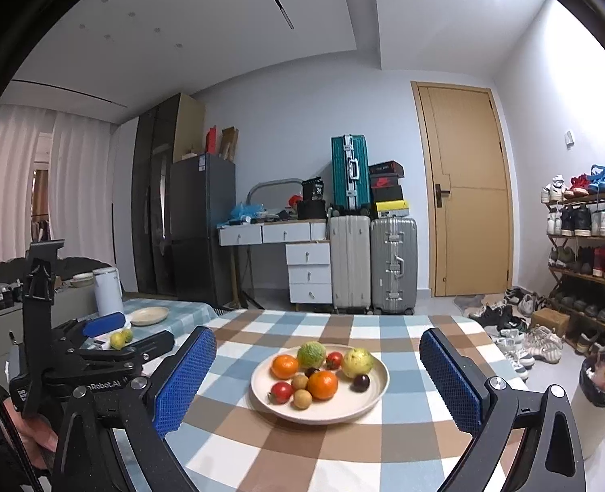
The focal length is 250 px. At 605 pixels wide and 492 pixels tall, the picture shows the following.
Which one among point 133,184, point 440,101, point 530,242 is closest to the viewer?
point 530,242

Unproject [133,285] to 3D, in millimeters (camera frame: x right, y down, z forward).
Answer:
(-2217, 469, 2654)

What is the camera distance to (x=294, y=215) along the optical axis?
7.266 ft

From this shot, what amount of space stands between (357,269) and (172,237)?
182.1cm

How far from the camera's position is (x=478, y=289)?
2.009 meters

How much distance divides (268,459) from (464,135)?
8.995 ft

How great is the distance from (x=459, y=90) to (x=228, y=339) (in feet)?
9.677

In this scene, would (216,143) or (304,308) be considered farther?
(216,143)

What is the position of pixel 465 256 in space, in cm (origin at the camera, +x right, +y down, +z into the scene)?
(157.0, 7.9, 202.8)

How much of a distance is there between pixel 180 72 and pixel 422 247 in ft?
10.416

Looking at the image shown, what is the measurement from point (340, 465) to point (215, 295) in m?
2.169

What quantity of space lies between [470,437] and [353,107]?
261.5 centimetres

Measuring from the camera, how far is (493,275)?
6.396ft

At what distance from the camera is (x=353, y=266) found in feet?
6.009

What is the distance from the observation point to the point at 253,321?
2.085 feet

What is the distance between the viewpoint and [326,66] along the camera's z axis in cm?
222.0

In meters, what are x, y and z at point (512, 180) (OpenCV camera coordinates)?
(2.112, -0.726, 1.791)

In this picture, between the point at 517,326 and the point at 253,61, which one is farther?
the point at 253,61

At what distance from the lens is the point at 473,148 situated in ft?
6.241

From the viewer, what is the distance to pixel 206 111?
8.723 ft

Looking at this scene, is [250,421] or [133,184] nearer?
[250,421]

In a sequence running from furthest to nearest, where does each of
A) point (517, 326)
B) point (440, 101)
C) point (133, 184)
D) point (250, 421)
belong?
point (133, 184) → point (440, 101) → point (517, 326) → point (250, 421)

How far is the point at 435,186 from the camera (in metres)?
2.056
